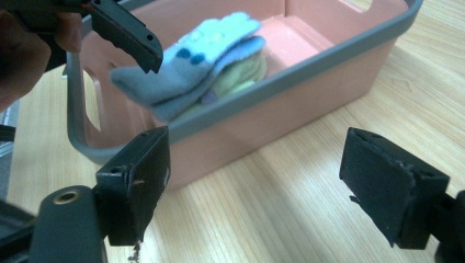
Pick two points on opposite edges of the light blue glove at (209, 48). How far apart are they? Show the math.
Actual span ≈ 12.7 cm
Opposite edges: (126, 93), (259, 22)
Apparent span = √((259 − 126)² + (93 − 22)²) = 151 px
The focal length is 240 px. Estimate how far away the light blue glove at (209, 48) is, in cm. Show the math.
Depth = focal length × actual span ÷ apparent span = 240 × 12.7 ÷ 151 = 20.2 cm
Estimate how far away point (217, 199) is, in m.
0.203
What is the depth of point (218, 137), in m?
0.175
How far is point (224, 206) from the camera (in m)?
0.199
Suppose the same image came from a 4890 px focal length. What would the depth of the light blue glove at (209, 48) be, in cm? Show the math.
Depth = focal length × actual span ÷ apparent span = 4890 × 12.7 ÷ 151 = 411.3 cm
